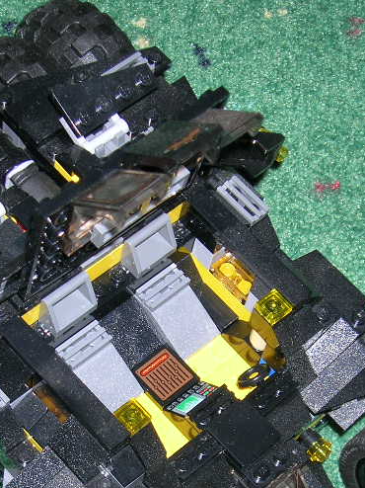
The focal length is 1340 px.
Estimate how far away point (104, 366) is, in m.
0.406
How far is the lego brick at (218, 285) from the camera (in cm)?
40.8
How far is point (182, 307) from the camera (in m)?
0.418
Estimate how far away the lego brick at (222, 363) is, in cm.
42.7
